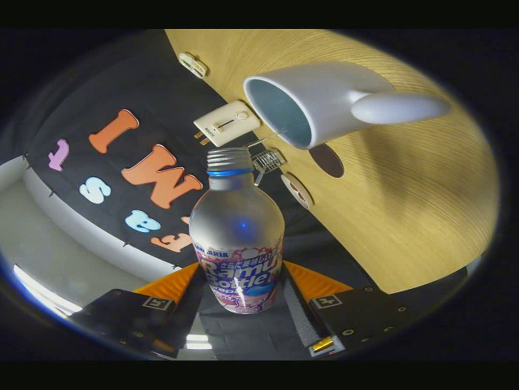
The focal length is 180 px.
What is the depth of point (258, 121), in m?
0.454
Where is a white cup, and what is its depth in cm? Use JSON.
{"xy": [313, 103], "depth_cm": 7.4}
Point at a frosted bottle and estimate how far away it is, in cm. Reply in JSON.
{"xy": [237, 227], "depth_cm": 9.9}
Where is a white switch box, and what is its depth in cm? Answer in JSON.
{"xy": [226, 123], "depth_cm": 44.3}
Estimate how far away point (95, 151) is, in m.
0.641
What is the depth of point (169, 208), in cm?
106.7
